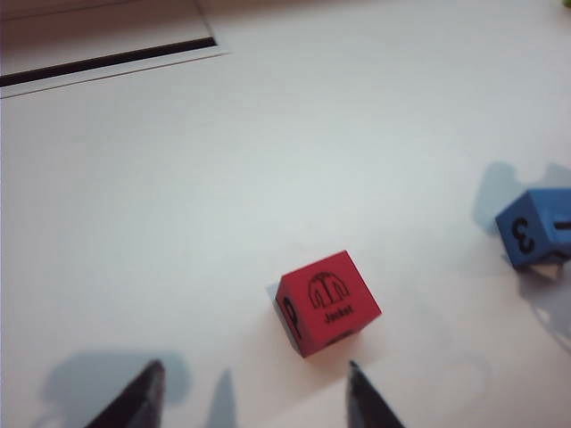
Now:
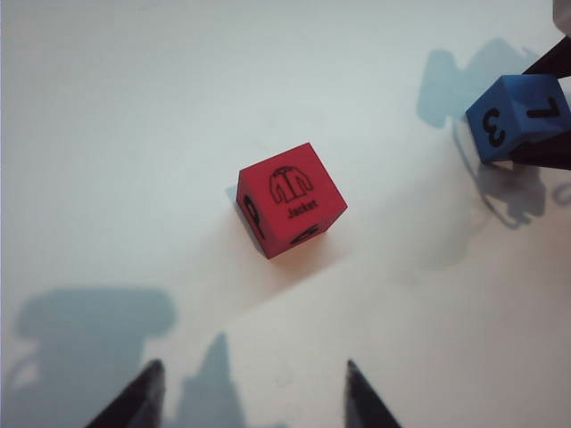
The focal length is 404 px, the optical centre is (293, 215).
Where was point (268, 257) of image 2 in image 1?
[304, 355]
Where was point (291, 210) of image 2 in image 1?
[327, 315]
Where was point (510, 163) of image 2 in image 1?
[543, 269]
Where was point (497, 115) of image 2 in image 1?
[525, 225]
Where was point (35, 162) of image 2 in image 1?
[103, 258]
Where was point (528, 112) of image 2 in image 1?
[556, 225]
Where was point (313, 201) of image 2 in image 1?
[349, 306]
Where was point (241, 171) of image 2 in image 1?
[283, 277]
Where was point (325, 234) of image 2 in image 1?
[359, 334]
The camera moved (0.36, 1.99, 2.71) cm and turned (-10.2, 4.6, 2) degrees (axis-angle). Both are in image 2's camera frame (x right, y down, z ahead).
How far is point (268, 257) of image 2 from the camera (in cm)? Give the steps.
Same point in image 1: (304, 355)
Lens distortion: small
With the camera's turn undone = (304, 355) rotated by (10.2, -4.6, -2) degrees = (275, 279)
Parallax in y = 279 - 257 = 22 px
Pixels from centre = 279 - 215 = 64 px
Depth = (focal length * move down - pixels from centre * move ahead) / parallax = (404 * 1.99 - 64 * 2.71) / 22 = (803.96 - 173.44) / 22 = 630.52 / 22 = 28.7 cm
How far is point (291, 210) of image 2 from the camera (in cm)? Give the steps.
Same point in image 1: (327, 315)
Lens distortion: small
With the camera's turn undone = (327, 315) rotated by (10.2, -4.6, -2) degrees = (296, 240)
Parallax in y = 240 - 210 = 30 px
Pixels from centre = 240 - 215 = 25 px
Depth = (focal length * move down - pixels from centre * move ahead) / parallax = (404 * 1.99 - 25 * 2.71) / 30 = (803.96 - 67.75) / 30 = 736.21 / 30 = 24.5 cm
